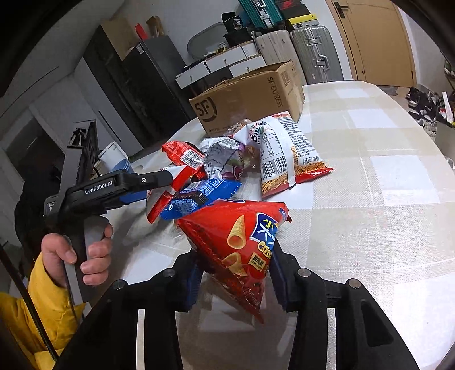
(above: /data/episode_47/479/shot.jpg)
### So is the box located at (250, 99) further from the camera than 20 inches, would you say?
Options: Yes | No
No

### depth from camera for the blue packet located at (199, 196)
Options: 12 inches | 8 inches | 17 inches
8 inches

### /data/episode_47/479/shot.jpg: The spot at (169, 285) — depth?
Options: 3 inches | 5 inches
3 inches

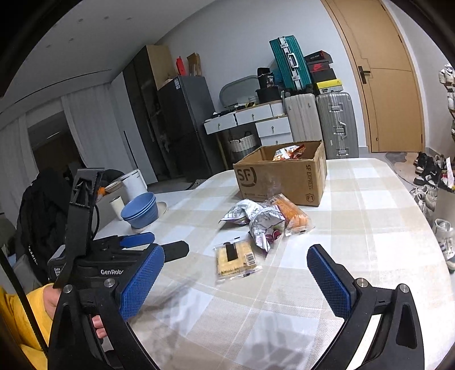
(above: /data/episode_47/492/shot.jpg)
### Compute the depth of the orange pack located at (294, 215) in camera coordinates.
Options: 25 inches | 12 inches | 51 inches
12 inches

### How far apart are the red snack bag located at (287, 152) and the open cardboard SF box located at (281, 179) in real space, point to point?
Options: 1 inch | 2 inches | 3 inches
3 inches

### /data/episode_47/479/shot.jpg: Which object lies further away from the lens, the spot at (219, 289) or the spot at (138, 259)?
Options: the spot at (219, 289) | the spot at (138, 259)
the spot at (138, 259)

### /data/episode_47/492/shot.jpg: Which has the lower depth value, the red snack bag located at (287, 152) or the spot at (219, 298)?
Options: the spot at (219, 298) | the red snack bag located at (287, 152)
the spot at (219, 298)

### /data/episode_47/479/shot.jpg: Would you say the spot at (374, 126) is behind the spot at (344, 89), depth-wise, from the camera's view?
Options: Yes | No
No

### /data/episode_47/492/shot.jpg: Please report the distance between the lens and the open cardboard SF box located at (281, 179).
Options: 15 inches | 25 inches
15 inches

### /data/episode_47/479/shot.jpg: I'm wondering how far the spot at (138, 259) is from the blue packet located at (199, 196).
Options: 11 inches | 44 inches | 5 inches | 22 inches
5 inches

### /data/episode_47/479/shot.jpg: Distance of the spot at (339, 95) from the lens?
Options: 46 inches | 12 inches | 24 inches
12 inches

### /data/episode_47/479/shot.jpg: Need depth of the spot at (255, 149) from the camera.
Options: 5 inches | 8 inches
8 inches

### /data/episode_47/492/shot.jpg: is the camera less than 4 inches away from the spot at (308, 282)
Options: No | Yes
No

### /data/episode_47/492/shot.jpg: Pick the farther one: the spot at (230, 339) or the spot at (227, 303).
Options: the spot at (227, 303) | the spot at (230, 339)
the spot at (227, 303)

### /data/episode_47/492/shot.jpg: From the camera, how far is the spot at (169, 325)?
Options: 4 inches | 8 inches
8 inches

